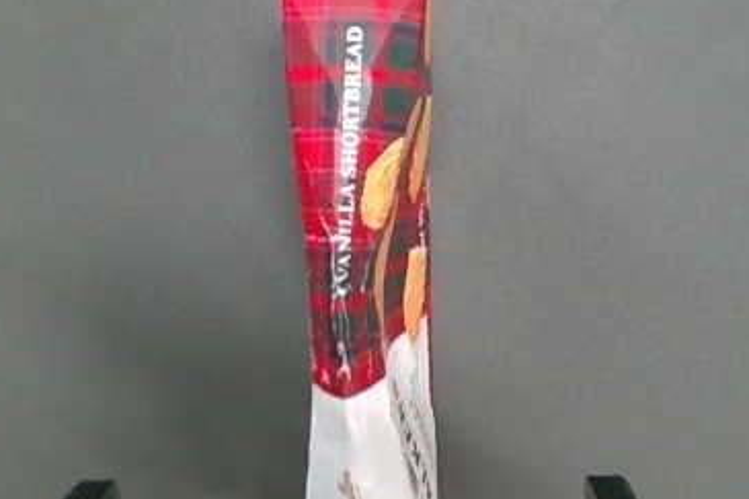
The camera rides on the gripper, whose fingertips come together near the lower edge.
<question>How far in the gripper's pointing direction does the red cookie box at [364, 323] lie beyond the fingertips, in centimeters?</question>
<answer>6.3 cm.</answer>
